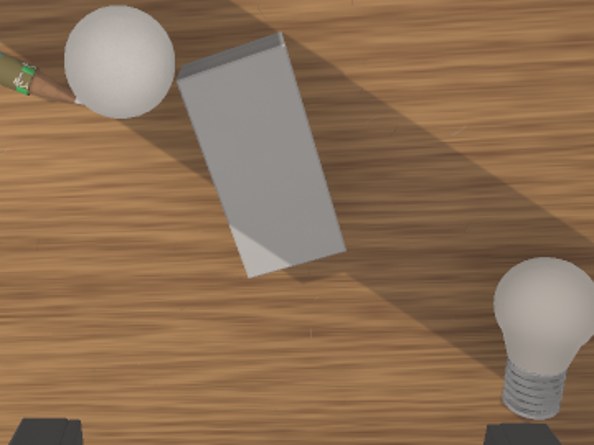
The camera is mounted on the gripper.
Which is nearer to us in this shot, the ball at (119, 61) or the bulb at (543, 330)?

the ball

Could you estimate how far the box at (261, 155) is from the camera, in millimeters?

272 millimeters

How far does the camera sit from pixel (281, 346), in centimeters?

34.7 centimeters

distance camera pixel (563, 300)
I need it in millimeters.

300 millimeters

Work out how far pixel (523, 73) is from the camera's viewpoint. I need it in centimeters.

29.9 centimeters

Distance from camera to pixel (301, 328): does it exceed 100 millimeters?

yes

